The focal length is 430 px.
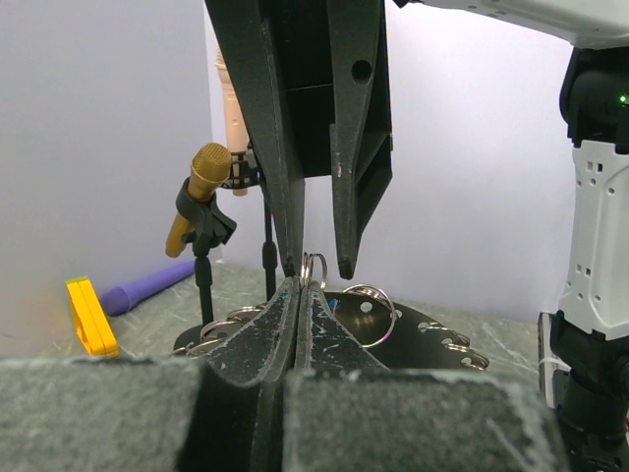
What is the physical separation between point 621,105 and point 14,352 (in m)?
0.808

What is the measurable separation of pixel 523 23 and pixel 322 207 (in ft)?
1.881

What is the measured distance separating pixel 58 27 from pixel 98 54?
71mm

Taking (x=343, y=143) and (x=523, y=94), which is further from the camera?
(x=523, y=94)

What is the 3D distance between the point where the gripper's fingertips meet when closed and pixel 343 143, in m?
0.060

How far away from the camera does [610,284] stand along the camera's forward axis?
39.1 centimetres

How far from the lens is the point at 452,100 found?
2.336ft

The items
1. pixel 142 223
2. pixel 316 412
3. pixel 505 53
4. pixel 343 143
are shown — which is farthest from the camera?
pixel 142 223

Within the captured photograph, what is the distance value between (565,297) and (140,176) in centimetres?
71.4

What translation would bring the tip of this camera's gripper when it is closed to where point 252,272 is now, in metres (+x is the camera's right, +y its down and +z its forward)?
(-0.135, 0.064, 0.803)

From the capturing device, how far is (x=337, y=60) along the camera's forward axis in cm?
16.8

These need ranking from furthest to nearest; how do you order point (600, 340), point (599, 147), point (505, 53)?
point (505, 53) → point (600, 340) → point (599, 147)

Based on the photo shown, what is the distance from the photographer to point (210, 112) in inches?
37.28

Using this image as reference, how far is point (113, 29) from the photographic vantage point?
0.704 m

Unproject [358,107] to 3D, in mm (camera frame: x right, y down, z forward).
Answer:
(17, -51, 168)

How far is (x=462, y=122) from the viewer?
71.6 centimetres

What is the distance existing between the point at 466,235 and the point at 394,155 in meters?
0.196

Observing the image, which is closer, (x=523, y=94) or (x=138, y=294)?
(x=523, y=94)

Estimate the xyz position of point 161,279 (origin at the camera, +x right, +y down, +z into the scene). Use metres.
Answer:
(-0.306, 0.088, 0.855)

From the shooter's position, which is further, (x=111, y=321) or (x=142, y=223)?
(x=142, y=223)

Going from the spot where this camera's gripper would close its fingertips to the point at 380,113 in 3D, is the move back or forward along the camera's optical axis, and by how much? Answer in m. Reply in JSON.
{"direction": "forward", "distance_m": 0.051}

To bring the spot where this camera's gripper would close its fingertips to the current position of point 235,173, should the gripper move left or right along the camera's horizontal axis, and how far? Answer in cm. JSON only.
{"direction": "left", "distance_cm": 11.8}

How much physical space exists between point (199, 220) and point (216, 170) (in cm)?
8.1

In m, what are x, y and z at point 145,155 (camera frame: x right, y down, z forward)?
(-0.318, -0.151, 0.804)

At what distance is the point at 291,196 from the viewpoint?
0.176 m

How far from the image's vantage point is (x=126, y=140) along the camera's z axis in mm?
761

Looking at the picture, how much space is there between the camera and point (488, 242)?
2.485 ft
